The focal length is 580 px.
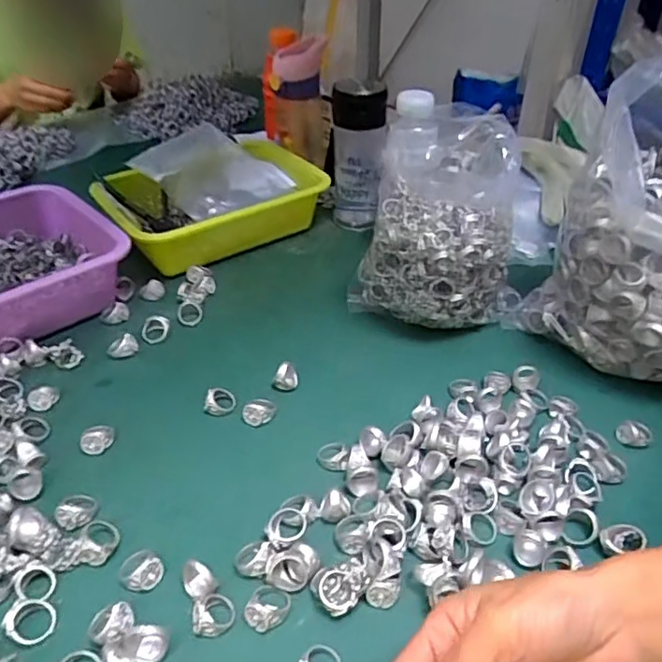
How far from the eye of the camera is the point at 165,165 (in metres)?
0.763

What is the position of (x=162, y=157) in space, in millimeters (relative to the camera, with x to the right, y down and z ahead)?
(-221, -227, 766)

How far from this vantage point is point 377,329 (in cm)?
63.5

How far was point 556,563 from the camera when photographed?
0.408 m

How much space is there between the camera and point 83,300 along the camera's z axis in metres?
0.628

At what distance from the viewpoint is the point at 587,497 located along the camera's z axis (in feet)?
1.441

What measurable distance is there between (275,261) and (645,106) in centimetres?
43.2

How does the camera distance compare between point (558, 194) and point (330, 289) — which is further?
point (558, 194)

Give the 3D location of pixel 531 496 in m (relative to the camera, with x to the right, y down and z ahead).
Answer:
(0.157, 0.130, 0.450)

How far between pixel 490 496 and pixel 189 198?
529mm

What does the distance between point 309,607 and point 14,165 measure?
822mm

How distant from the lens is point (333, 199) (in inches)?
34.14

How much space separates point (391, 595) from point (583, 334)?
12.14 inches

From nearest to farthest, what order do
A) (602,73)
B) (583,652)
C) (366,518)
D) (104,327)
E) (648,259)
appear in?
1. (583,652)
2. (366,518)
3. (648,259)
4. (104,327)
5. (602,73)

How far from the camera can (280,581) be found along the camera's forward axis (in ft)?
1.300

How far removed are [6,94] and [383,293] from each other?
0.835m

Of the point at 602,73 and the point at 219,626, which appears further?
the point at 602,73

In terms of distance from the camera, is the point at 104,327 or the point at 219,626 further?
the point at 104,327

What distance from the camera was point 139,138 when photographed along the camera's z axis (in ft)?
3.492

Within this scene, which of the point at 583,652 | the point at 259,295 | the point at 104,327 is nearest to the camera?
the point at 583,652

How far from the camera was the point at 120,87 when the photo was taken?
3.879ft

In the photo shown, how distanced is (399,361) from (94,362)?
1.026 feet

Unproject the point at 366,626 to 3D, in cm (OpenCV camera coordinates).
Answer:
(2.4, 19.7, 38.5)
